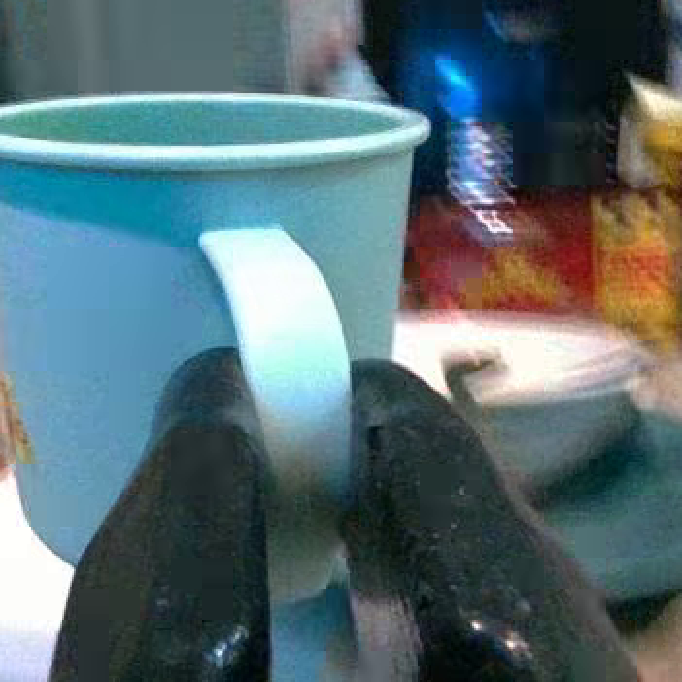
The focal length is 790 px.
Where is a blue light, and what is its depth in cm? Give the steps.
Location: (459, 96)
Endpoints: (454, 61), (460, 117)
Size in pixels = √((460 - 454)² + (117 - 61)²) = 56 px
Physical size ≈ 5.7 cm
Depth = focal length · physical size / size in pixels = 790 · 5.7 / 56 = 80.4 cm
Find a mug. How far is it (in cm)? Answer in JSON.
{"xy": [166, 228], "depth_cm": 10.7}
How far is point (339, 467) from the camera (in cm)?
8.5
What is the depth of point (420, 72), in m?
0.808
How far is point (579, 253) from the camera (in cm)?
55.5
